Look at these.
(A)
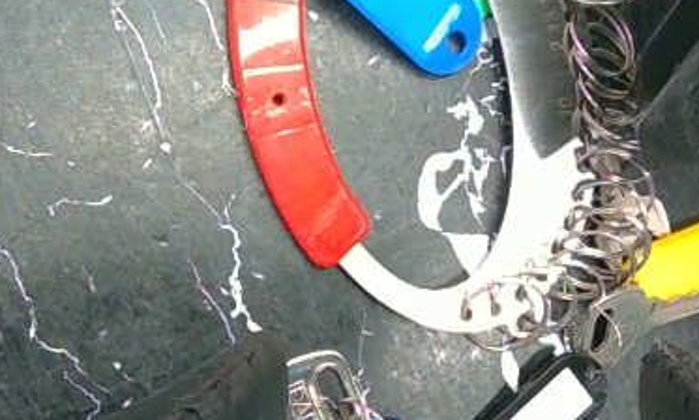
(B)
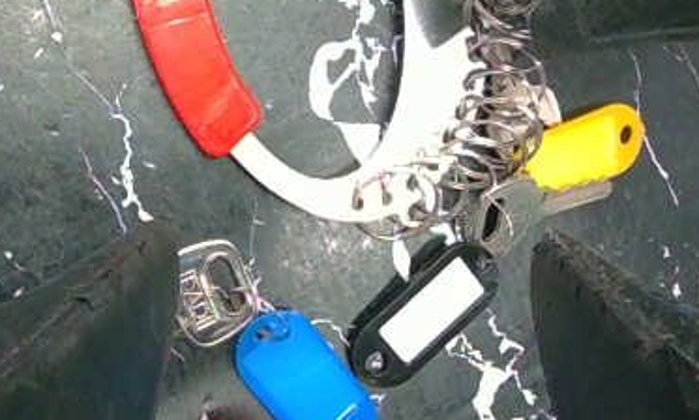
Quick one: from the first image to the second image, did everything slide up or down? up
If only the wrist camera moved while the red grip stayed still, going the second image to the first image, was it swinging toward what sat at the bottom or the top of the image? the top
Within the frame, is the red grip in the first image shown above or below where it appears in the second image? below
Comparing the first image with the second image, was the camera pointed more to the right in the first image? no
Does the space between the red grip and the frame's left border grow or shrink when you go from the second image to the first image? grow
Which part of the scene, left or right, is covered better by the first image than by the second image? left
